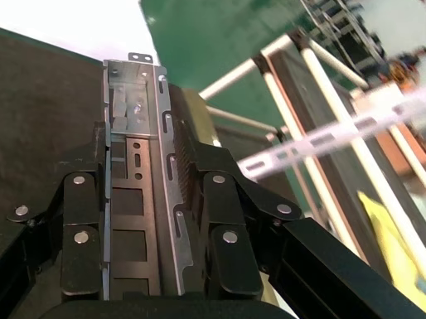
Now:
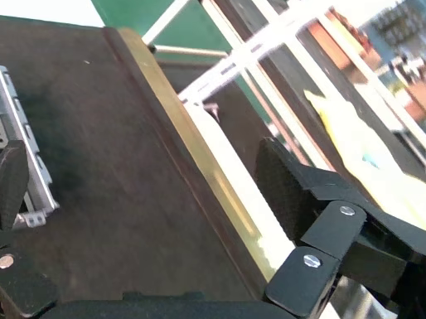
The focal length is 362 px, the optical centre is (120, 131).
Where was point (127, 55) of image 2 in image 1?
[188, 119]
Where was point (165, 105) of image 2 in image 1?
hidden
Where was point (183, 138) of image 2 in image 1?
hidden
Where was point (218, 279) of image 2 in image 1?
out of view
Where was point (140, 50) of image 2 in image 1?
[202, 115]
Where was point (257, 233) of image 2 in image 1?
out of view
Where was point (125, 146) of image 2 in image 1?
hidden
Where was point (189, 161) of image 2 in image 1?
hidden
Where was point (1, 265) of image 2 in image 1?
on the gripper
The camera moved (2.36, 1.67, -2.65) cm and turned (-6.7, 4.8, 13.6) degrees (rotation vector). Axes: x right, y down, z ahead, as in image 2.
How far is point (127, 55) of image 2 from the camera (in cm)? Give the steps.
Match in image 1: (188, 119)
Lens distortion: small
Without the rotation = (188, 119) rotated by (6.7, -4.8, -13.6) degrees = (148, 65)
Shift in x = 148 - 127 = 21 px
Pixels from centre = 148 - 120 = 28 px
Depth = (focal length * move right - pixels from centre * move ahead) / shift = (362 * 2.36 - 28 * (-2.65)) / 21 = (854.32 - (-74.2)) / 21 = 928.52 / 21 = 44.2 cm
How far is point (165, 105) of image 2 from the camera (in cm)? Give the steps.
Match in image 1: hidden, so can't triangulate
Depth ≈ 42.1 cm
